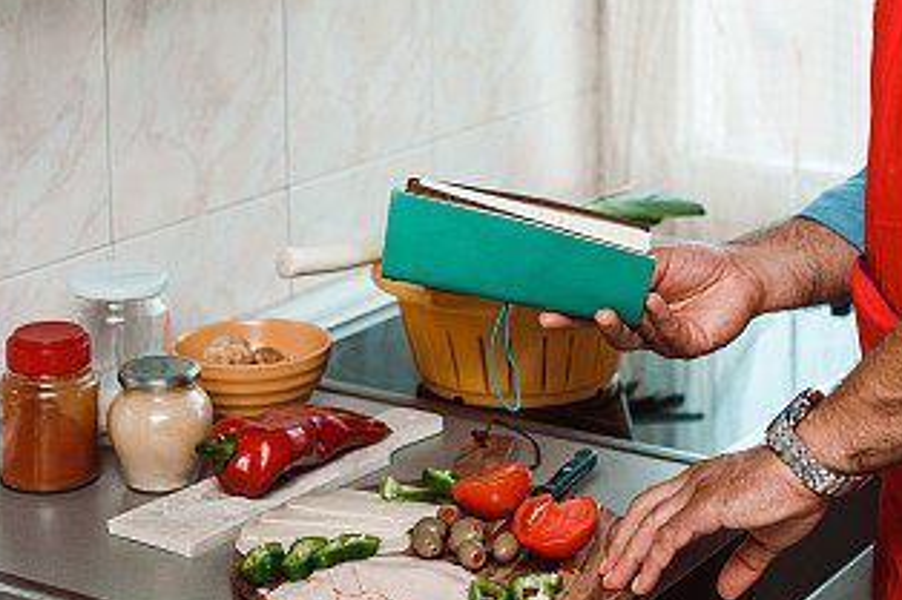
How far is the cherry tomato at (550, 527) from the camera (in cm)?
165.7
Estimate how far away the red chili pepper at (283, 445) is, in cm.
183.8
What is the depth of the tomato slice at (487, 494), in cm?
172.7
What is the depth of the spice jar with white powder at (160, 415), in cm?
179.8
